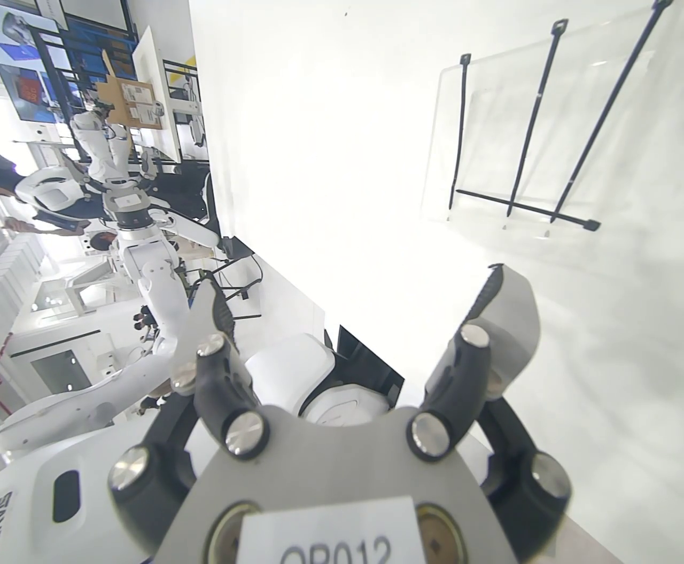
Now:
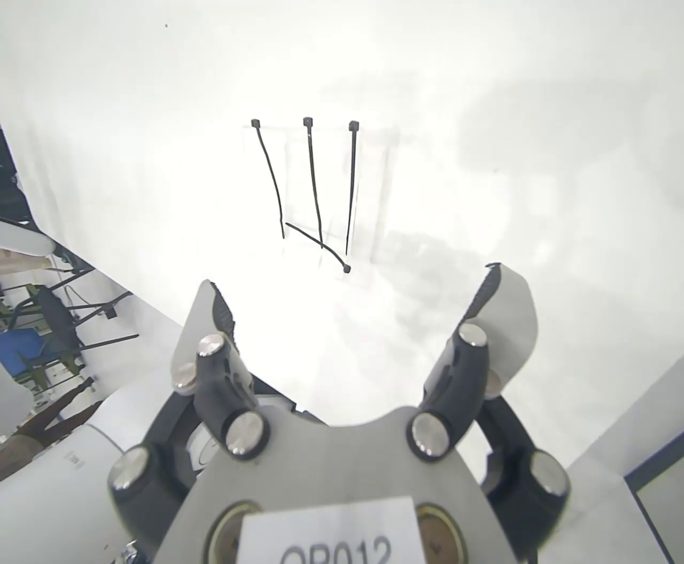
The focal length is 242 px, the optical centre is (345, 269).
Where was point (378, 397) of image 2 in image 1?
[574, 415]
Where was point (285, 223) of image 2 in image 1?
[456, 190]
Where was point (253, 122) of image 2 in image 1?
[463, 57]
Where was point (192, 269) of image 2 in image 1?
[335, 248]
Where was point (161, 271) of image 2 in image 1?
[305, 251]
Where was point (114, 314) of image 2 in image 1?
[247, 296]
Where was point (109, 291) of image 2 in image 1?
[245, 278]
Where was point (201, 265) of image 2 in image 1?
[345, 243]
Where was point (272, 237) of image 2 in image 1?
[436, 208]
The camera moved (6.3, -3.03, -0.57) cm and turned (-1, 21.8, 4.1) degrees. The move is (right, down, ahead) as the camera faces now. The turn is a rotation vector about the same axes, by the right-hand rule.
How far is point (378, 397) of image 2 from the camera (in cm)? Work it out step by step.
In image 1: (574, 415)
Lens distortion: small
Corrected for the turn = (574, 415) rotated by (1, -21.8, -4.1) degrees = (447, 368)
Disparity in x = 447 − 378 = 69 px
Pixels from centre = 447 − 345 = 102 px
Depth = (focal length × move right − pixels from centre × move ahead) / disparity = (242 × 6.3 − 102 × (-0.57)) / 69 = (1524.6 − (-58.14)) / 69 = 1582.74 / 69 = 22.9 cm
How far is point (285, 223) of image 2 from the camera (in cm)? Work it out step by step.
In image 1: (456, 190)
Lens distortion: small
Corrected for the turn = (456, 190) rotated by (1, -21.8, -4.1) degrees = (352, 188)
Disparity in x = 352 − 285 = 67 px
Pixels from centre = 352 − 345 = 7 px
Depth = (focal length × move right − pixels from centre × move ahead) / disparity = (242 × 6.3 − 7 × (-0.57)) / 67 = (1524.6 − (-3.99)) / 67 = 1528.59 / 67 = 22.8 cm
